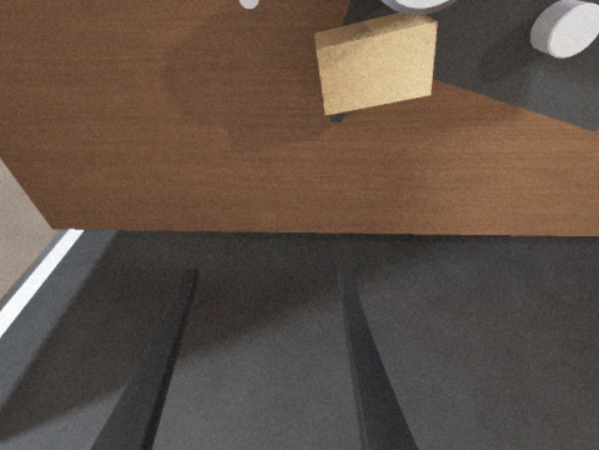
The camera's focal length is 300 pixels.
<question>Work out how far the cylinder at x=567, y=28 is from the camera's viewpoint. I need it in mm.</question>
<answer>approx. 260 mm</answer>
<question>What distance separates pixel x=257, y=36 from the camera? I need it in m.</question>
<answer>approx. 0.289 m</answer>
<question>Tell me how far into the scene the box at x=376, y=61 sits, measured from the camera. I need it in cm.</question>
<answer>approx. 24.4 cm</answer>
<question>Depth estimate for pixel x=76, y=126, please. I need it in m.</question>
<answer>approx. 0.350 m</answer>
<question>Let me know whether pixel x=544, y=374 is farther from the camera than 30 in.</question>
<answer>no</answer>
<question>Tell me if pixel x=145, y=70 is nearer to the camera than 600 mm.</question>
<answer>yes</answer>
